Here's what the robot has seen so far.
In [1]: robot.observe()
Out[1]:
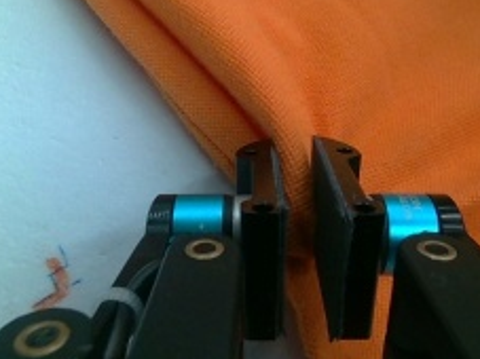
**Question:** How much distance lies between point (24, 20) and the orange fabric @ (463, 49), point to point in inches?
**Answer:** Best guess: 5.4 in.

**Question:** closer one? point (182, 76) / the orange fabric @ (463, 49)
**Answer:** Point (182, 76) is nearer the lens.

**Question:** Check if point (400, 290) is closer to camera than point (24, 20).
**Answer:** yes

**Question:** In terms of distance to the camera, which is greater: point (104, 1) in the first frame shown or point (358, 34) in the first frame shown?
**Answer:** My answer is point (358, 34) in the first frame shown.

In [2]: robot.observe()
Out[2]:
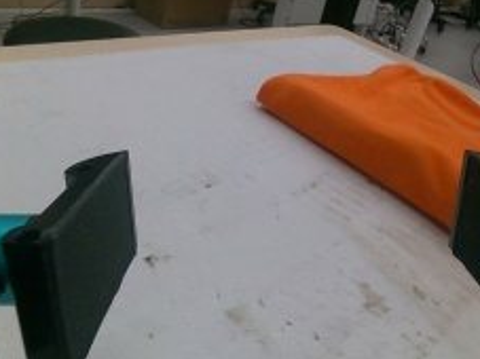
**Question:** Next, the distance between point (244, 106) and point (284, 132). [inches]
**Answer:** Close to 1.9 in.

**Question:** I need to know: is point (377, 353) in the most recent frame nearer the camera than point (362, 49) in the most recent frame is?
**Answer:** yes

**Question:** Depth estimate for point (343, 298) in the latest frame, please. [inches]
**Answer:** Maybe 9.2 in.

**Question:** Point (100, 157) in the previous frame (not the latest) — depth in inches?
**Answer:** Close to 4.4 in.

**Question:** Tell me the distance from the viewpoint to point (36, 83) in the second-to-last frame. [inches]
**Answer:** Roughly 4.7 in from the viewpoint.

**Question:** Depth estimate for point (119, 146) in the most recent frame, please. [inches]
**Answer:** Point (119, 146) in the most recent frame sits about 12.1 in away.

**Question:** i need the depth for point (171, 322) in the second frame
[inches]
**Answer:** The depth is 8.0 in.

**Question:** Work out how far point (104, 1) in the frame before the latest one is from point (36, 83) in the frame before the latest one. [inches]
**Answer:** Estimated: 1.1 in.

